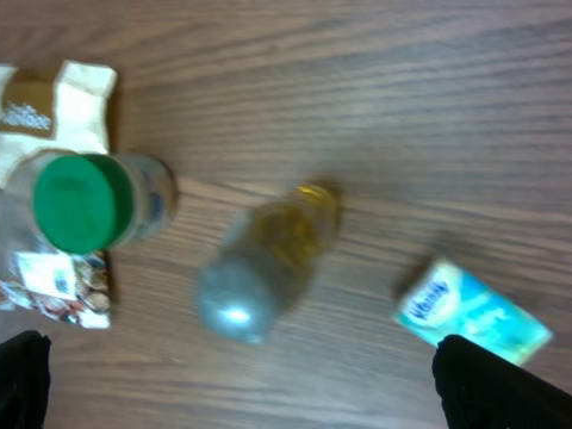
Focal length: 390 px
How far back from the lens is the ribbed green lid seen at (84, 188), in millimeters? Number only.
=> 243
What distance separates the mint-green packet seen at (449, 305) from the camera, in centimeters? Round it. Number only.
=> 24
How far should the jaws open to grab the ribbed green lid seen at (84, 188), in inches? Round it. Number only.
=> 3
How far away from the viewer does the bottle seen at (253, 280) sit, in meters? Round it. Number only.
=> 0.13
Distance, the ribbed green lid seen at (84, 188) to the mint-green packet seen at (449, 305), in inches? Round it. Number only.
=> 9
